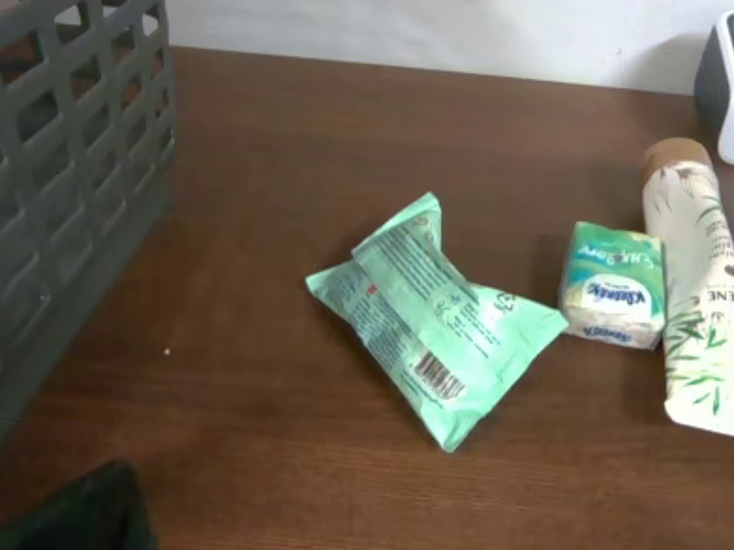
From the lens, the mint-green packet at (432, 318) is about 27.8 cm away.
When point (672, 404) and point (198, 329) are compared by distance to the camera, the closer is point (672, 404).
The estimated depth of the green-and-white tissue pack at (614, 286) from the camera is 30.9 cm.
